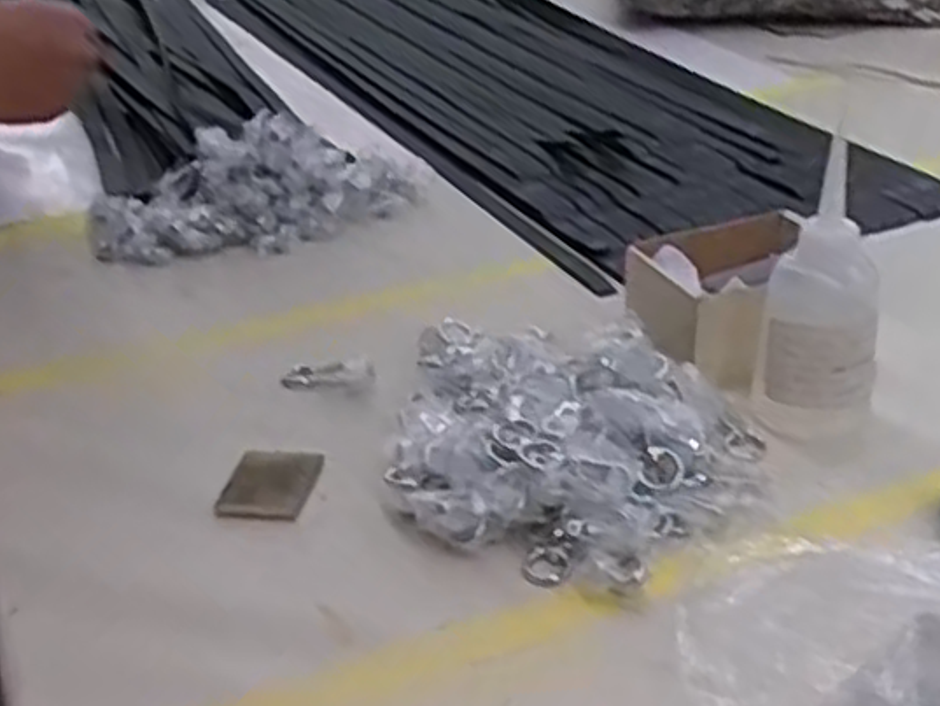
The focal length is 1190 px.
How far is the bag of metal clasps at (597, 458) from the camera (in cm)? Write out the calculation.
Edges: (385, 470), (763, 470)
Real span ≈ 19.3 cm
Span in pixels = 763 − 385 = 378 px
Depth = focal length × real span / span in pixels = 1190 × 19.3 / 378 = 60.8 cm
